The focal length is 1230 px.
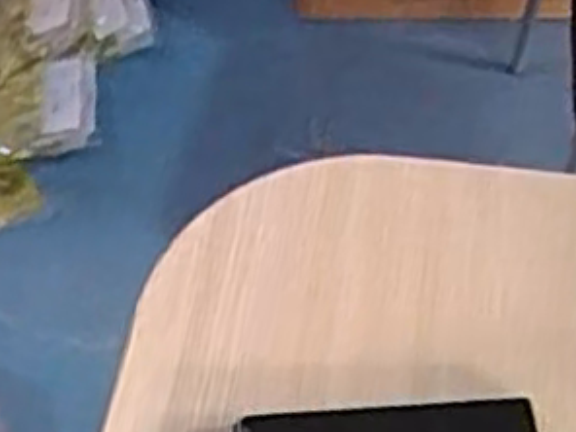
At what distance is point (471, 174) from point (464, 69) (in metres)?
1.035

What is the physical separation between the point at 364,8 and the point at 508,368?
1.206 m

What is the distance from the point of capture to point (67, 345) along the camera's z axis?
146.4 cm

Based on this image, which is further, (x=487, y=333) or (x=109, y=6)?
(x=109, y=6)

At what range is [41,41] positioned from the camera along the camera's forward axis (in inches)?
68.74

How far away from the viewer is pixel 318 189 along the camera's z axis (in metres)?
0.781

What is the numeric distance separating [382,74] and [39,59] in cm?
50.2

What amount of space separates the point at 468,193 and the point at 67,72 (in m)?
1.051

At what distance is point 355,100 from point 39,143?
1.553 ft

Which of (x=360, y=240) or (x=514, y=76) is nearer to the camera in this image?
(x=360, y=240)

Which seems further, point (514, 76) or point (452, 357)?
point (514, 76)

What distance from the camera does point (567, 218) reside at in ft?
2.465

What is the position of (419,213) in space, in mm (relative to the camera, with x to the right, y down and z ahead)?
(81, -2, 766)

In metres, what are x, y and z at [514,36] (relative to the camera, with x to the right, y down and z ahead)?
(0.326, -0.259, 1.787)

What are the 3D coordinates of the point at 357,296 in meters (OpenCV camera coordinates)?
(0.041, 0.048, 0.738)

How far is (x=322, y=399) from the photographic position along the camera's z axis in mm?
684

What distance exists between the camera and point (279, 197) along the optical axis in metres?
0.775

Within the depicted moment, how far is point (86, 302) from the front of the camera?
4.890 feet

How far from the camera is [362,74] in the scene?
183.6cm

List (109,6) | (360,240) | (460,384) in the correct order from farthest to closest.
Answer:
(109,6), (360,240), (460,384)

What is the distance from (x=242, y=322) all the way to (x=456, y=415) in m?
0.139

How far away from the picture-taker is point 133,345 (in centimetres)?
73.0

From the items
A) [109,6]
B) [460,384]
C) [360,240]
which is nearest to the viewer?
[460,384]
